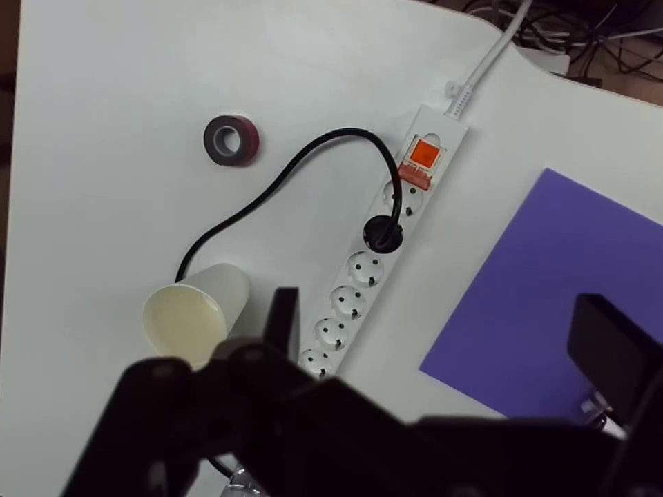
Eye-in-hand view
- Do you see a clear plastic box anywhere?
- Nope.
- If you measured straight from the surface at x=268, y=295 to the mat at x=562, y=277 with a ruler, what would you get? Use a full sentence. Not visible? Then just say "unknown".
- As the crow flies, the surface at x=268, y=295 to the mat at x=562, y=277 is 31.8 cm.
